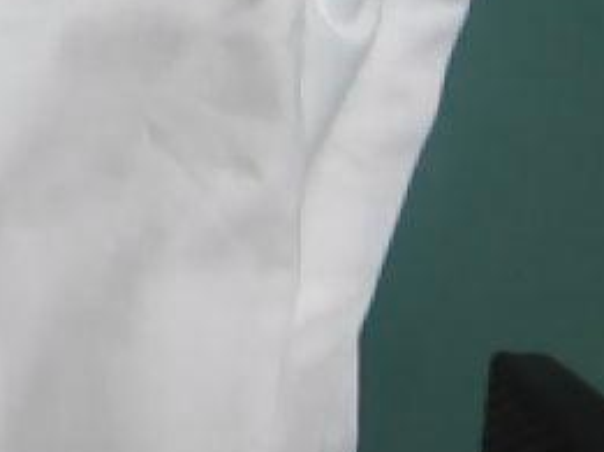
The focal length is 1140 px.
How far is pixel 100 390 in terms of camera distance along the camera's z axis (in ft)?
0.830

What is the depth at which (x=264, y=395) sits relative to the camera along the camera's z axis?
9.95 inches

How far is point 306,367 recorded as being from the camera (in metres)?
0.252

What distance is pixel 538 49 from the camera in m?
0.289

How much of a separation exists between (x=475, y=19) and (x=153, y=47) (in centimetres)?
8.1

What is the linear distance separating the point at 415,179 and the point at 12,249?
0.327 feet

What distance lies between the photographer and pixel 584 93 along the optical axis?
290 mm

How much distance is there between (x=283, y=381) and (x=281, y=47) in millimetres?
76

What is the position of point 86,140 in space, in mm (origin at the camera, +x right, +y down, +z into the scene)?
(-51, -20, 270)

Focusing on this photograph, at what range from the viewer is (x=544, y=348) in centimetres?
28.9

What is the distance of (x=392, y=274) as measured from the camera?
0.940 ft

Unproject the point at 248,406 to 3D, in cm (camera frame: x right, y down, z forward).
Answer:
(-1.2, 3.9, 25.3)

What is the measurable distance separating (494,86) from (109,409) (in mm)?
122

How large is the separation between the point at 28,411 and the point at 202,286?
0.155ft

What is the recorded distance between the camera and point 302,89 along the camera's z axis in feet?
0.875

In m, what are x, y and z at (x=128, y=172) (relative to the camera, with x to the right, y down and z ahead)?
(-0.041, -0.013, 0.269)

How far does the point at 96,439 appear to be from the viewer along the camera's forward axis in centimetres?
25.2

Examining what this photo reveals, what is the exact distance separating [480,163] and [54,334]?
11.2 centimetres
